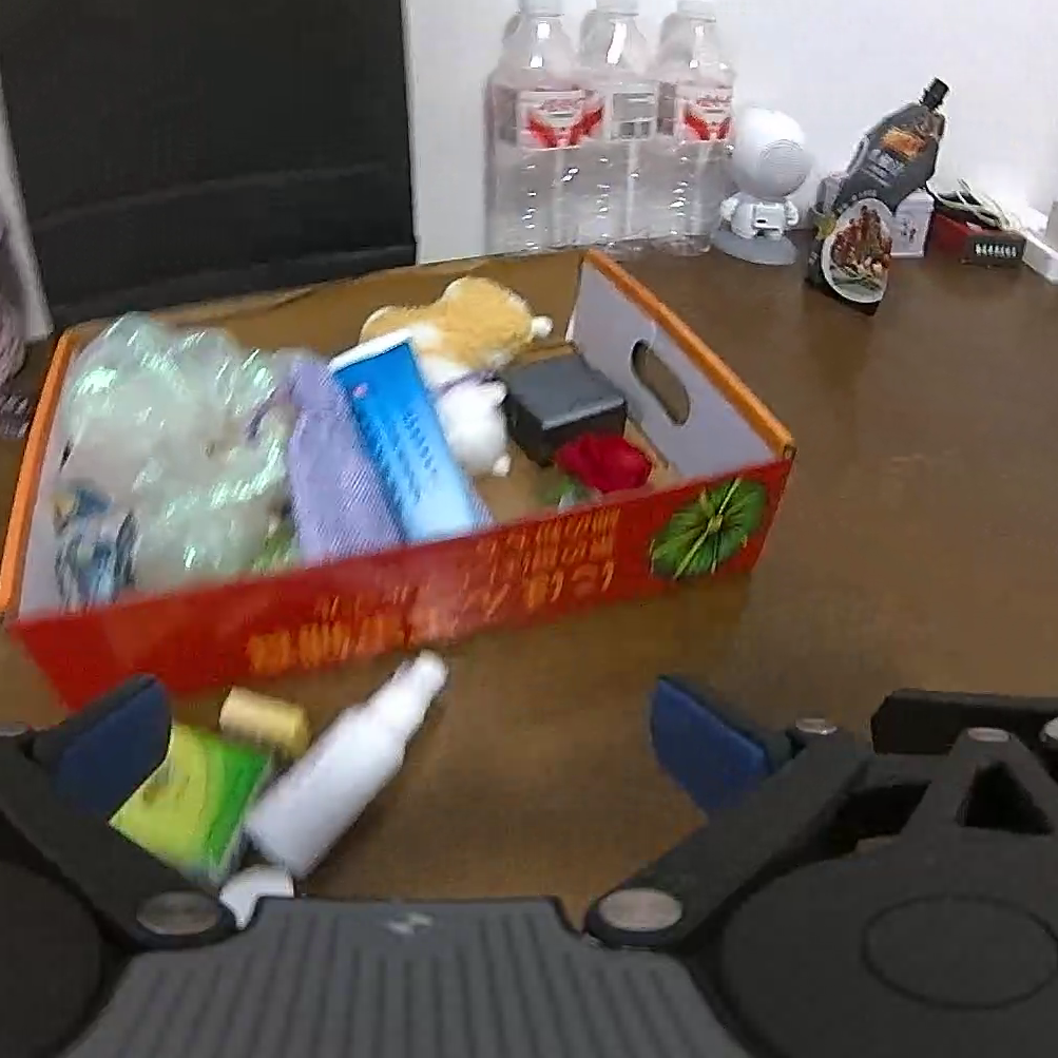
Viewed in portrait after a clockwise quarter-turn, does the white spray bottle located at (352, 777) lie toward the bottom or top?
top
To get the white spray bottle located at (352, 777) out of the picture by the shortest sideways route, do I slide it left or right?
left
